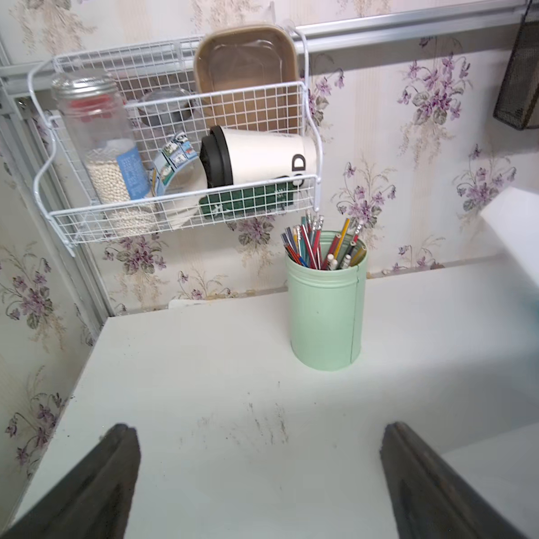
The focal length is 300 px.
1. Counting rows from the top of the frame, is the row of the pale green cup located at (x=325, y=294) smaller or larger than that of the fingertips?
smaller
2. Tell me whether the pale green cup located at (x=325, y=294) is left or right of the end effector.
right
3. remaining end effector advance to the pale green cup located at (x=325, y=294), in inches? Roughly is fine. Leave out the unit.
10
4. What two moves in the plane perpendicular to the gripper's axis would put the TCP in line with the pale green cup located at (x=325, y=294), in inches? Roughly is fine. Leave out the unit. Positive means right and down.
3, 4
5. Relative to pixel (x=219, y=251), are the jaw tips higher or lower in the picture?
lower
